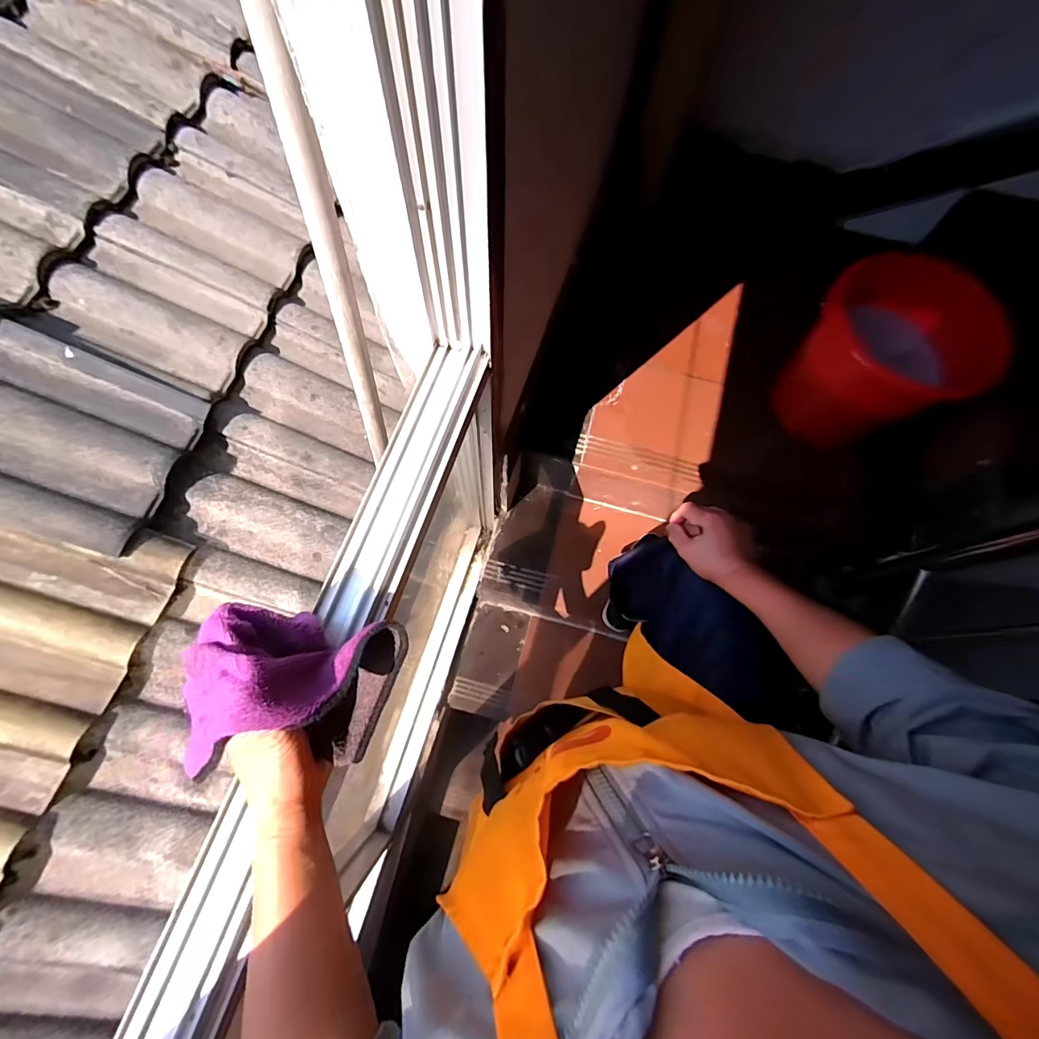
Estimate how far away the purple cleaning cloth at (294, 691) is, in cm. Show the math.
Edges: (183, 657), (404, 657)
Physical size ≈ 16.5 cm
Apparent size = 404 − 183 = 221 px
Focal length ≈ 450 px
Distance from the camera = focal length × physical size ÷ apparent size = 450 × 16.5 ÷ 221 = 33.6 cm
